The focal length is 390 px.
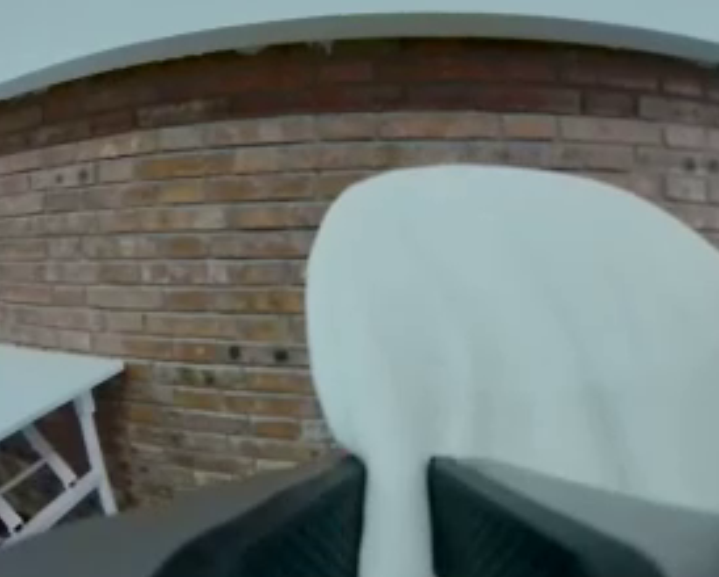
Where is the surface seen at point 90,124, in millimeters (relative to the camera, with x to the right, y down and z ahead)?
(-649, -384, 810)

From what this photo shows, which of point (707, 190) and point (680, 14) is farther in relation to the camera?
point (707, 190)

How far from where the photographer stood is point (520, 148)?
711 mm

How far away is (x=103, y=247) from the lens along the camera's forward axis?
86.0 cm

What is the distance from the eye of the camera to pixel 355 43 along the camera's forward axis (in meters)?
0.709

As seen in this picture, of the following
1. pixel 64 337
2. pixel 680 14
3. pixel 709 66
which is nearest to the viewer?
pixel 680 14

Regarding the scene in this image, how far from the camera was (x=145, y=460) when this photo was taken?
3.122 ft

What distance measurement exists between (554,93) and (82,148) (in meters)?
1.071

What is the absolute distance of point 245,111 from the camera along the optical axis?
30.01 inches

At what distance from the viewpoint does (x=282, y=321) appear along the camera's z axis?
832 millimetres

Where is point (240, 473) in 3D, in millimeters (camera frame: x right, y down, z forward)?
(-296, 457, 918)

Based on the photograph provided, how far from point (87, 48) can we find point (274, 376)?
796 millimetres

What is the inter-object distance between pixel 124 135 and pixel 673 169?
1.216 metres

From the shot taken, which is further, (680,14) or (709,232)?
(709,232)

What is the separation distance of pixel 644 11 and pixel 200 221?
3.166ft

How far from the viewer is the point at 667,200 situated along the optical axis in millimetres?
689

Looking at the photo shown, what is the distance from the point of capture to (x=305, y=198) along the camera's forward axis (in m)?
0.780

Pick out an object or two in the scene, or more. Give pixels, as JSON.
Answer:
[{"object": "white fabric", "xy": [570, 344]}]
